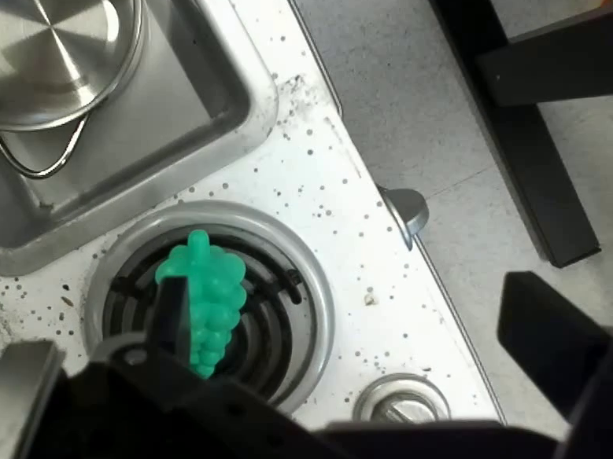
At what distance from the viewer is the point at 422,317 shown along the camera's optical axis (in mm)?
319

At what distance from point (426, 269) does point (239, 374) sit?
11.4 centimetres

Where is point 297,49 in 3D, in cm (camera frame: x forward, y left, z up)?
(29.1, 0.5, 9.0)

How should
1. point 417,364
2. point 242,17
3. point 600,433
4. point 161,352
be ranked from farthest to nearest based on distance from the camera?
1. point 417,364
2. point 242,17
3. point 161,352
4. point 600,433

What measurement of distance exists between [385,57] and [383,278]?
619 millimetres

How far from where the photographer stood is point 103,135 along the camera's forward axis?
330 millimetres

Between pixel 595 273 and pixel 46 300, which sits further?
pixel 595 273

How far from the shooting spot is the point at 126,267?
28.1 cm

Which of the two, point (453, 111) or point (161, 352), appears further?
point (453, 111)

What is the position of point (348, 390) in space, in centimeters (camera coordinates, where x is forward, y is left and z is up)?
(31.8, -2.2, -8.8)

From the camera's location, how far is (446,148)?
0.89 meters

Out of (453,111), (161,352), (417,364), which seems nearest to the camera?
(161,352)

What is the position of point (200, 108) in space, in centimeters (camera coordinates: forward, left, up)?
(34.6, 6.5, 7.3)

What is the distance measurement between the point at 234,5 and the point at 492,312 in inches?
29.90

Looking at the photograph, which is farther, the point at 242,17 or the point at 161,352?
the point at 242,17

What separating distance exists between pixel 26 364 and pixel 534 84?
72.7 centimetres

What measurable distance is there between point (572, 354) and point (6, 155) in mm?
282

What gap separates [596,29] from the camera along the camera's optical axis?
557 millimetres

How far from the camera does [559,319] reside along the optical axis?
0.459ft

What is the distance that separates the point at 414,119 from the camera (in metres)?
0.88

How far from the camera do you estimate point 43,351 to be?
10.8cm

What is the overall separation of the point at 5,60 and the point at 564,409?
0.30m

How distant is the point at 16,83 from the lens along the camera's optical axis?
0.30 metres
